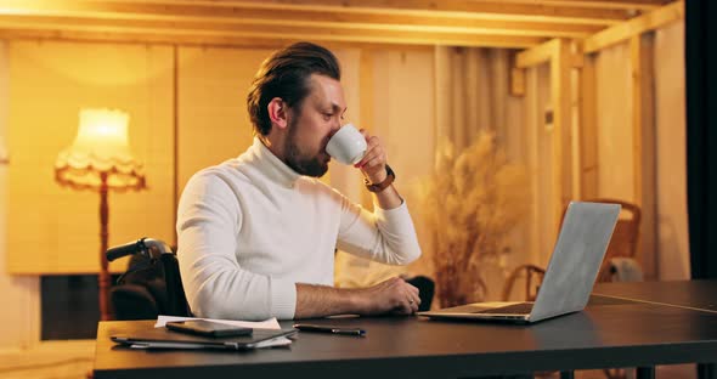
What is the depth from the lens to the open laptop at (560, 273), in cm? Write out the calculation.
Edges: (458, 319), (616, 204)
Physical size parallel to the image plane ≈ 38.0 cm
Size in the image = √((616 − 458)² + (319 − 204)²) = 195 px
Focal length ≈ 890 px
Depth = focal length × physical size / size in the image = 890 × 38.0 / 195 = 173.4 cm
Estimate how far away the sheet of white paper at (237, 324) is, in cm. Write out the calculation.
Edges: (155, 326), (280, 329)
Physical size parallel to the image plane ≈ 22.4 cm
Size in the image = √((280 − 155)² + (329 − 326)²) = 125 px
Depth = focal length × physical size / size in the image = 890 × 22.4 / 125 = 159.5 cm
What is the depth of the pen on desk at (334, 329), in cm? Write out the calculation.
Edges: (293, 326), (366, 332)
Physical size parallel to the image plane ≈ 13.0 cm
Size in the image = √((366 − 293)² + (332 − 326)²) = 73 px
Depth = focal length × physical size / size in the image = 890 × 13.0 / 73 = 158.5 cm
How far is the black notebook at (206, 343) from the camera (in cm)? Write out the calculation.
Edges: (110, 338), (291, 340)
Physical size parallel to the image plane ≈ 28.0 cm
Size in the image = √((291 − 110)² + (340 − 338)²) = 181 px
Depth = focal length × physical size / size in the image = 890 × 28.0 / 181 = 137.7 cm
